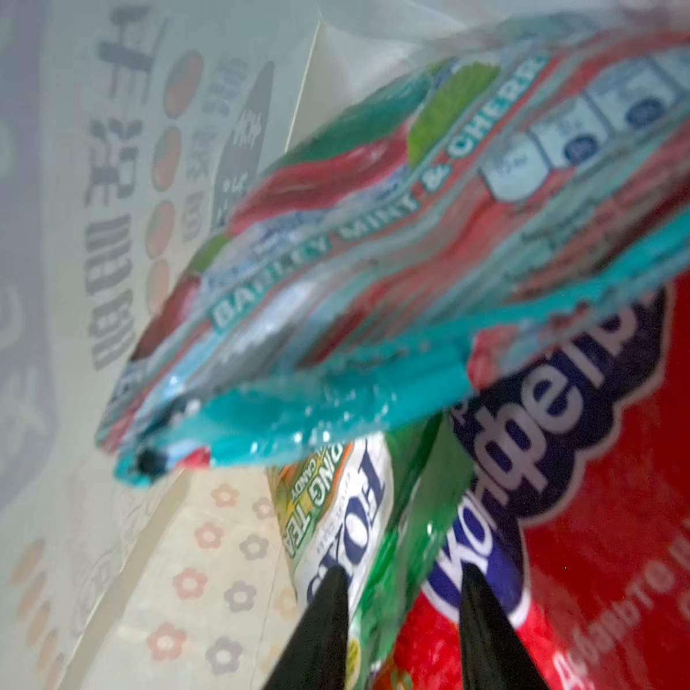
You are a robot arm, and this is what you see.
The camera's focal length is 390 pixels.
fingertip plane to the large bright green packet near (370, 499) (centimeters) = 3.0
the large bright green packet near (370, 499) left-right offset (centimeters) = left: 0.7
